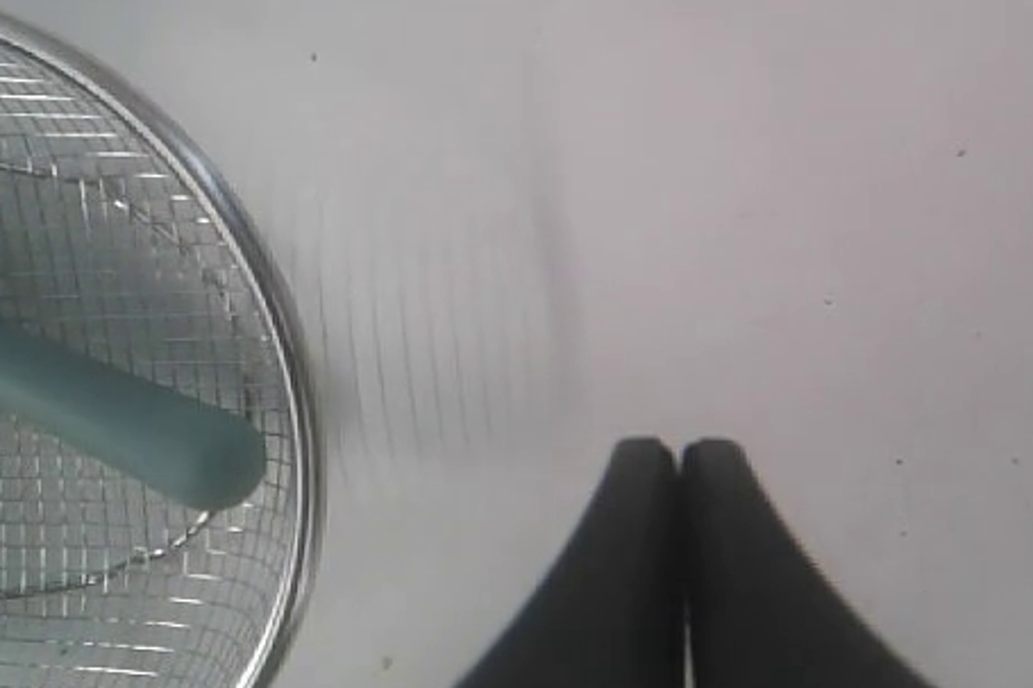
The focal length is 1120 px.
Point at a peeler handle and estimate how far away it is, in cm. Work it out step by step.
Position in the image: (194, 450)
Edges: (80, 447), (113, 365)
Apparent size = sqrt((113 - 80)^2 + (447 - 365)^2) = 88 px
Actual size: about 2.1 cm
Depth = focal length * actual size / apparent size = 1120 * 2.1 / 88 = 26.7 cm
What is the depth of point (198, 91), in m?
0.287
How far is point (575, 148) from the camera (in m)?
0.273
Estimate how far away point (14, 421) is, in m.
0.301
